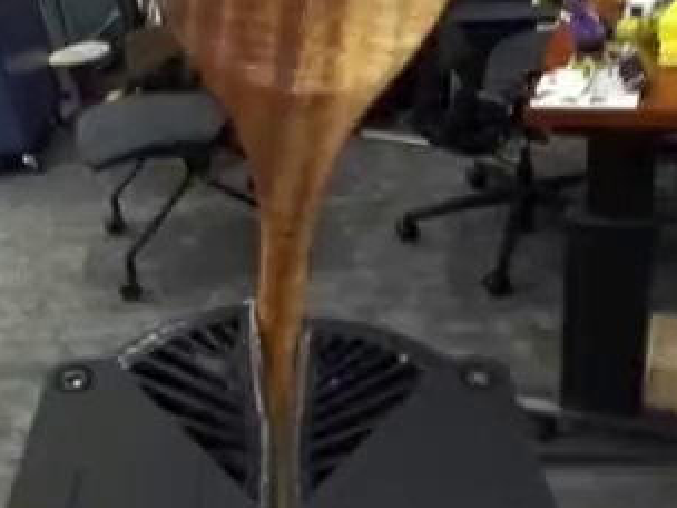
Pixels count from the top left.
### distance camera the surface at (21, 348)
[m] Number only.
2.23

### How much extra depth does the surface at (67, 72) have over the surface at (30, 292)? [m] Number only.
1.21

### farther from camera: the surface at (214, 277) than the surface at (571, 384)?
yes

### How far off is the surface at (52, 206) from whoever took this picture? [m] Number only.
3.00

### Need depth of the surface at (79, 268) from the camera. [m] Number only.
2.58

